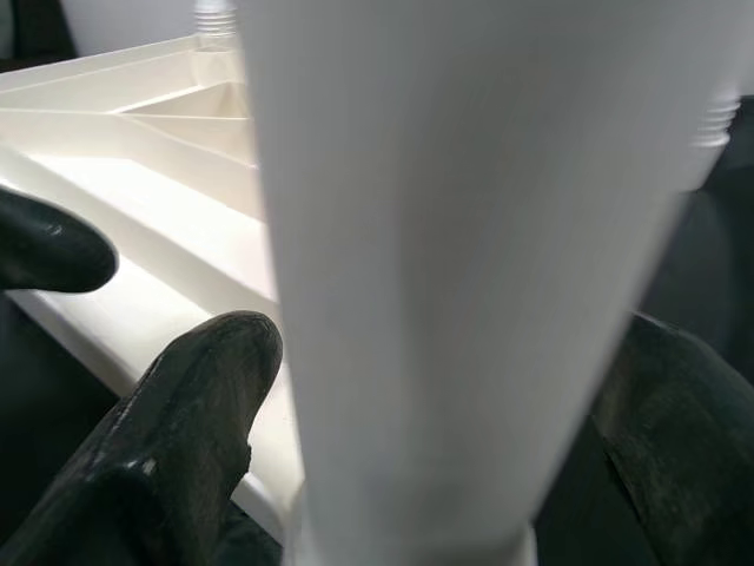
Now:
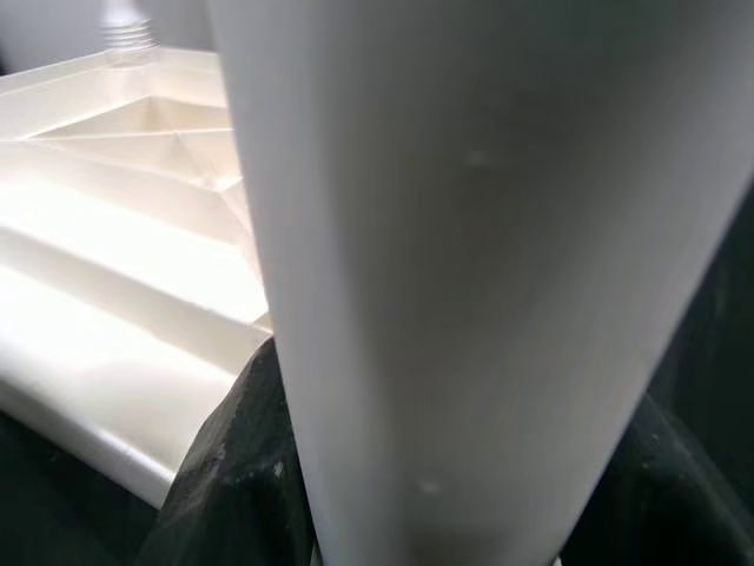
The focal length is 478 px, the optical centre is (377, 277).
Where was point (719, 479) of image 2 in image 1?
on the gripper
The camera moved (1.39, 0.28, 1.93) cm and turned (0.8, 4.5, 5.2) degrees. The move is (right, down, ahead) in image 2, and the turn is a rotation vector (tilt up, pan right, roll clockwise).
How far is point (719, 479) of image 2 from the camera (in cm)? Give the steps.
In image 1: it moves with the camera, so can't triangulate
Depth by eye ≈ 5.7 cm
